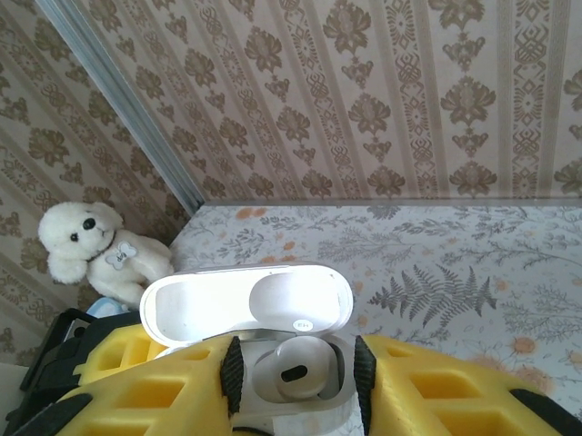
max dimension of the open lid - 0.06 m
